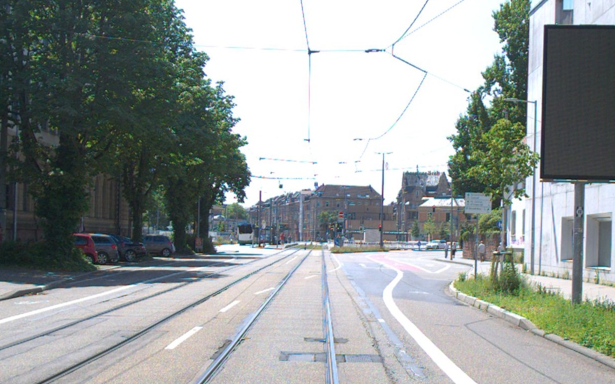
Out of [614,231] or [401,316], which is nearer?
[401,316]

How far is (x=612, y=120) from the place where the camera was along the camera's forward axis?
701 inches

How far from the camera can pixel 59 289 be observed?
27.0 m

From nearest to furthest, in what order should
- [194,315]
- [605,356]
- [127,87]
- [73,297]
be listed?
[605,356], [194,315], [73,297], [127,87]

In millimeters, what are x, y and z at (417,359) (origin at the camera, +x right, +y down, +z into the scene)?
(1483, 2142, 11534)

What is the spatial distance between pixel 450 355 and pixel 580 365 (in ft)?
5.83

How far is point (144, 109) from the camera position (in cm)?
3681

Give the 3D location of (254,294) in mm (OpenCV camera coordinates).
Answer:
(-1442, 2650, 23486)

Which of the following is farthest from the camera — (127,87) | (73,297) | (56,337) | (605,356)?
(127,87)

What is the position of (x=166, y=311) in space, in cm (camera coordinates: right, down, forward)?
(-291, 236, 1796)

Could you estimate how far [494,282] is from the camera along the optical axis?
24.6 metres

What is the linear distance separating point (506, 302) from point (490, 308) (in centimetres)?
49

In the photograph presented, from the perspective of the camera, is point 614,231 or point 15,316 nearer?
point 15,316

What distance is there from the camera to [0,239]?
150 ft

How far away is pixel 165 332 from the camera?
14125 millimetres

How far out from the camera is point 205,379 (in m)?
9.49

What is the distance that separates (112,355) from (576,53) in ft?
37.6

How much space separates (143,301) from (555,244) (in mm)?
25235

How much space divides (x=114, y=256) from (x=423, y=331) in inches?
1252

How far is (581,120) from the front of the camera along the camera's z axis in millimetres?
17882

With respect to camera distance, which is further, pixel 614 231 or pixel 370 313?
pixel 614 231

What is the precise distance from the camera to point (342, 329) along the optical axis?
15.2 m

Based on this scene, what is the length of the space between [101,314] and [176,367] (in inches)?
295
